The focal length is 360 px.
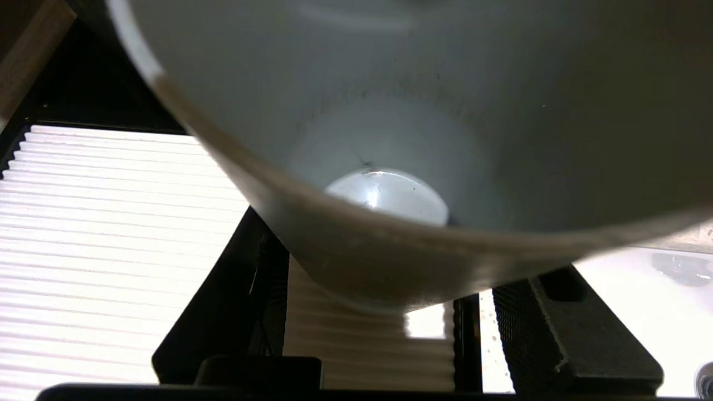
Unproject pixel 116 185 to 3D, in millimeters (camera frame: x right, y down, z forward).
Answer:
(-102, -9, 152)

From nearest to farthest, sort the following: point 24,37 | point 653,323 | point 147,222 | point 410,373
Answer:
point 410,373, point 147,222, point 24,37, point 653,323

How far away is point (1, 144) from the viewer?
0.159 meters

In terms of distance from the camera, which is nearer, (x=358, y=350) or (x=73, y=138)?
(x=358, y=350)

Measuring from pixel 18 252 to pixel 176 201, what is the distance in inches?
2.41

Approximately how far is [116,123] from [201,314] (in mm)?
134

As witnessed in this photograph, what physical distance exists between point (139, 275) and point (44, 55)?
181mm

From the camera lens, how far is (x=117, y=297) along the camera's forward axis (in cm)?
13.2

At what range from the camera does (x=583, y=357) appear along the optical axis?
71 millimetres

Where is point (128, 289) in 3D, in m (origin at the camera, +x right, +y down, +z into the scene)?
(-0.085, 0.031, 0.133)

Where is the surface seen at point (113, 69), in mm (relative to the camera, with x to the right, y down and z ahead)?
(-121, -68, 178)

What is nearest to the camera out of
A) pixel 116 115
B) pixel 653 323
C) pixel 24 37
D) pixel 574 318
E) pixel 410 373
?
pixel 574 318

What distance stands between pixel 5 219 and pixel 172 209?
2.64 inches

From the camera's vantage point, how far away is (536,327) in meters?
0.083

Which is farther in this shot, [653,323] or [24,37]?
[653,323]

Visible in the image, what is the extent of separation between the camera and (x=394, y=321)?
130 millimetres

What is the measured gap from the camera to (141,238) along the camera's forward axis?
0.142 m

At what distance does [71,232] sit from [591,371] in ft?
0.580

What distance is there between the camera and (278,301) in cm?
9.4

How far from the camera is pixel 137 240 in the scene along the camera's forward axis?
5.58 inches

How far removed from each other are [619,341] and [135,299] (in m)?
0.148

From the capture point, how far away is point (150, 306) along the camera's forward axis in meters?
0.131

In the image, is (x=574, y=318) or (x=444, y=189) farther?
(x=444, y=189)
